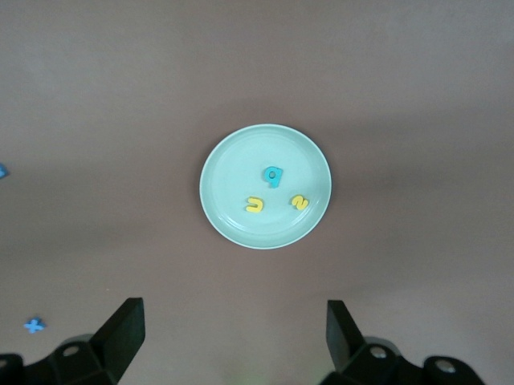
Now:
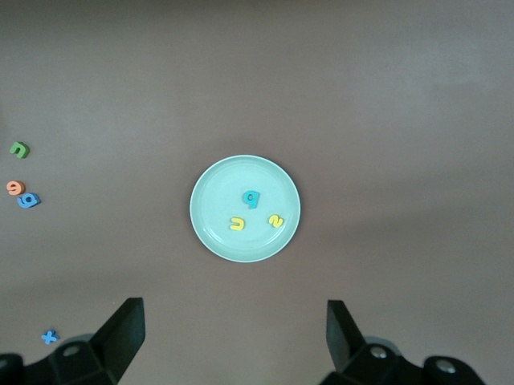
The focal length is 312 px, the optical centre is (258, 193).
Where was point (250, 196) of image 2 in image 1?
[271, 173]
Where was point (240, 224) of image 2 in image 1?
[258, 205]
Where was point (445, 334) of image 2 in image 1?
[465, 320]
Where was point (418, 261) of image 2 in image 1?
[450, 248]
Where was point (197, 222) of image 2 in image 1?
[207, 203]
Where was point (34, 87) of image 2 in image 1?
out of view
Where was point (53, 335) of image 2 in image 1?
[38, 324]
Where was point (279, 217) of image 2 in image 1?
[303, 198]
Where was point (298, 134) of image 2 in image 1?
[334, 99]
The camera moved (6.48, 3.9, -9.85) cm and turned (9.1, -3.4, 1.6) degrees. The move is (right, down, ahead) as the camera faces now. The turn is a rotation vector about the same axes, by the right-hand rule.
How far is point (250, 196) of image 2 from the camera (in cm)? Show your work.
In image 1: (271, 173)
Lens distortion: small
Corrected for the turn = (271, 173) rotated by (-9.1, 3.4, -1.6) degrees = (290, 222)
Parallax in x = 290 - 250 = 40 px
Pixels from centre = 290 - 258 = 32 px
Depth = (focal length · move right - pixels from centre · move ahead) / parallax = (312 · 6.48 - 32 · (-9.85)) / 40 = (2021.76 - (-315.2)) / 40 = 2336.96 / 40 = 58.4 cm
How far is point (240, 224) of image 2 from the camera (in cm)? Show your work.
In image 1: (258, 205)
Lens distortion: small
Corrected for the turn = (258, 205) rotated by (-9.1, 3.4, -1.6) degrees = (278, 255)
Parallax in x = 278 - 240 = 38 px
Pixels from centre = 278 - 258 = 20 px
Depth = (focal length · move right - pixels from centre · move ahead) / parallax = (312 · 6.48 - 20 · (-9.85)) / 38 = (2021.76 - (-197)) / 38 = 2218.76 / 38 = 58.4 cm
